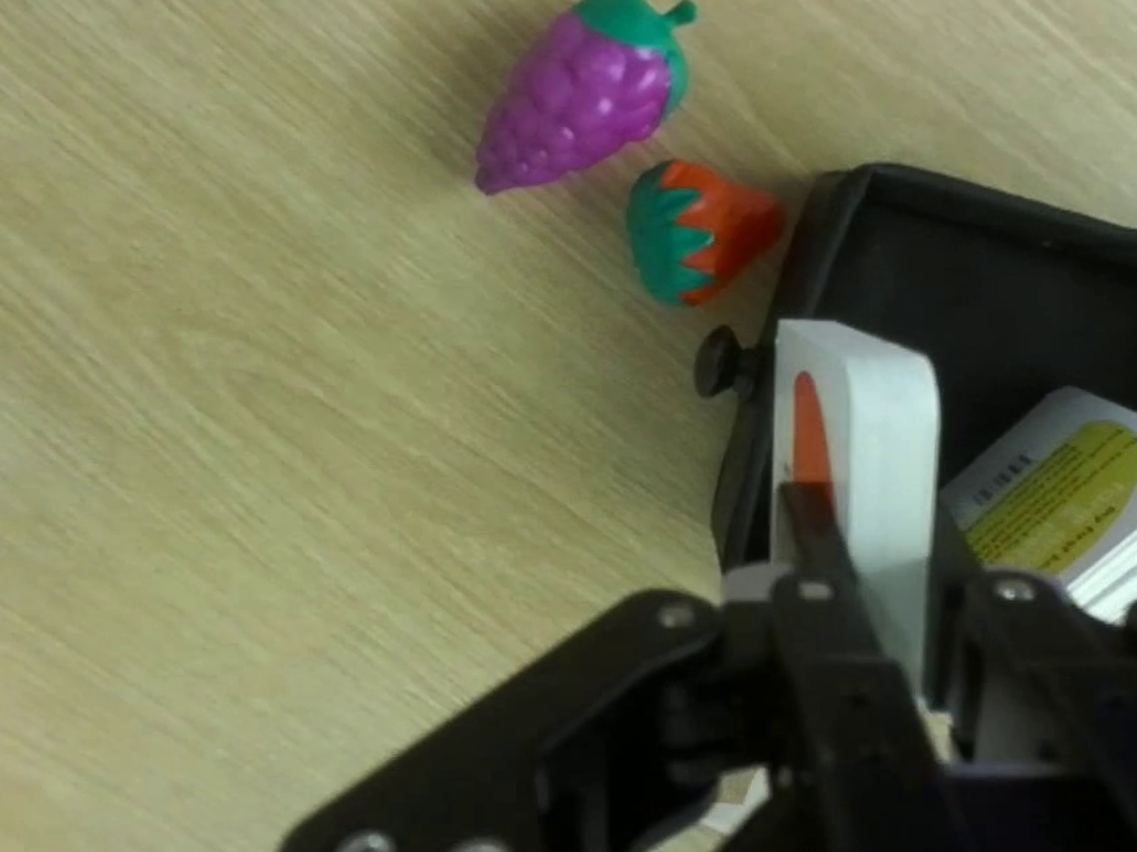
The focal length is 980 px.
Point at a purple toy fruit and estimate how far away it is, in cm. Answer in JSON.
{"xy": [601, 75], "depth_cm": 28.0}
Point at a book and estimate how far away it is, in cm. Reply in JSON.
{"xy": [1100, 499], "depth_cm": 26.3}
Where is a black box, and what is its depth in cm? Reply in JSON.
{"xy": [1046, 298], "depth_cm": 33.3}
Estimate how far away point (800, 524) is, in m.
0.152
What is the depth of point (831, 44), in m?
0.320
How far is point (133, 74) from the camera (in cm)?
32.4
